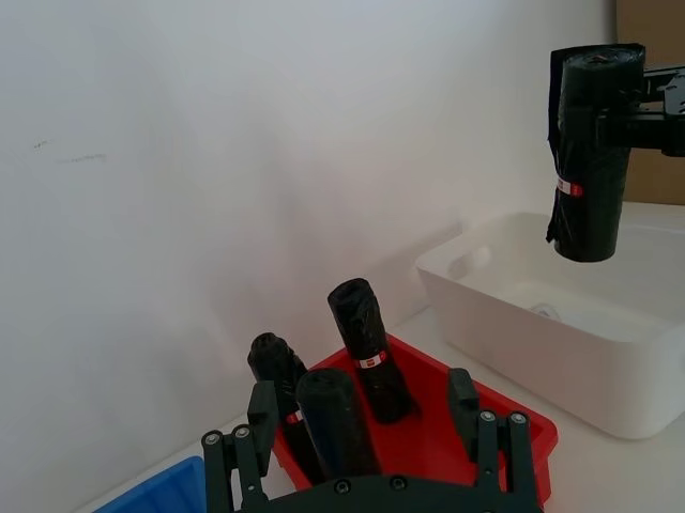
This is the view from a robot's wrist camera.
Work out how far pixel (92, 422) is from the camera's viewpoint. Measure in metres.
Around 0.461m.
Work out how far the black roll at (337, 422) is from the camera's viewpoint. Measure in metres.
Around 0.281m.
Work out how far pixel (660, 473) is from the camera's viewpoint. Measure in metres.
Around 0.337m.
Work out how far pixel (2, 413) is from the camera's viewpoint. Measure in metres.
Around 0.419m.
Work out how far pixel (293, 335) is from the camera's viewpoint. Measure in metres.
Around 0.566m.
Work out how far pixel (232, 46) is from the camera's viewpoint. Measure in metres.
Around 0.460m.
